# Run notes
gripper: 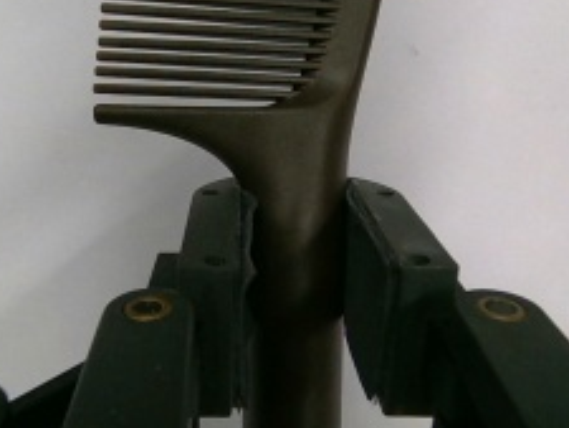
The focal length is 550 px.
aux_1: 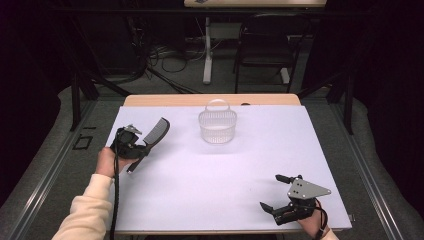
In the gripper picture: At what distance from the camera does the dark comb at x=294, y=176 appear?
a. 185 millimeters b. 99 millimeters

b

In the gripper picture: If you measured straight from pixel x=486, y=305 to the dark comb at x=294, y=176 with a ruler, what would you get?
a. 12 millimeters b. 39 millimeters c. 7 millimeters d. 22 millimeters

b

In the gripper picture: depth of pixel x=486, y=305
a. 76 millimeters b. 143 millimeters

a

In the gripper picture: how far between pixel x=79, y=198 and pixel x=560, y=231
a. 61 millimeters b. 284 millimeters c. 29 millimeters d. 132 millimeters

d

